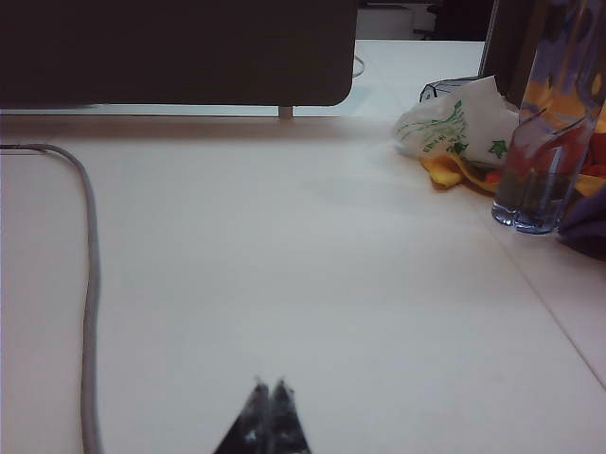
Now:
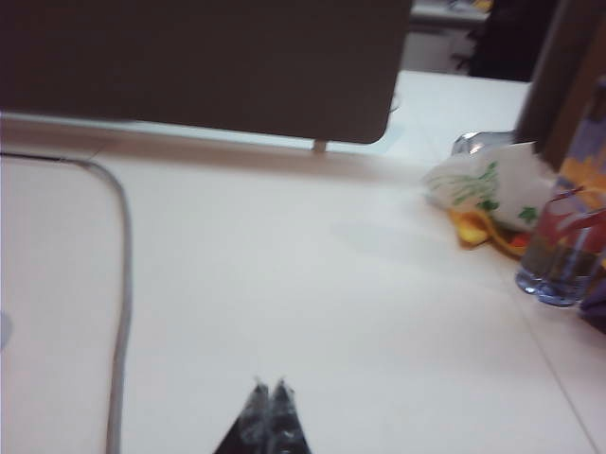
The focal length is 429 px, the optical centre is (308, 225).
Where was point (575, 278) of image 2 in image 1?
[550, 203]
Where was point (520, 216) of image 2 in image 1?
[490, 150]
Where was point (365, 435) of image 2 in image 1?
[354, 370]
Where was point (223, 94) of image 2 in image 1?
[180, 62]
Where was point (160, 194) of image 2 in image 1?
[124, 170]
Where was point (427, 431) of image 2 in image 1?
[416, 359]
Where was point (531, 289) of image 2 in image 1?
[508, 221]
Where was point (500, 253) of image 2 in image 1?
[475, 192]
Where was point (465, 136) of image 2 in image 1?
[431, 84]
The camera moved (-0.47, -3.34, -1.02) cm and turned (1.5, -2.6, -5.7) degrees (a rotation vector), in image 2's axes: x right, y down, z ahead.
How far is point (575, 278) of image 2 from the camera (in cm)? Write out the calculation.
Same point in image 1: (550, 203)
Lens distortion: small
Without the rotation = (550, 203) rotated by (-1.5, 2.6, 5.7) degrees = (577, 240)
Disparity in y = 240 - 278 = -38 px
Pixels from centre = 240 - 225 = 15 px
Depth = (focal length * move down - pixels from centre * move ahead) / disparity = (429 * (-3.34) - 15 * (-1.02)) / (-38) = (-1432.86 - (-15.3)) / (-38) = -1417.56 / (-38) = 37.3 cm
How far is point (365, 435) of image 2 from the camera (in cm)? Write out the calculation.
Same point in image 1: (354, 370)
Lens distortion: small
Without the rotation = (354, 370) rotated by (-1.5, 2.6, 5.7) degrees = (359, 388)
Disparity in y = 388 - 435 = -47 px
Pixels from centre = 388 - 225 = 163 px
Depth = (focal length * move down - pixels from centre * move ahead) / disparity = (429 * (-3.34) - 163 * (-1.02)) / (-47) = (-1432.86 - (-166.26)) / (-47) = -1266.6 / (-47) = 26.9 cm
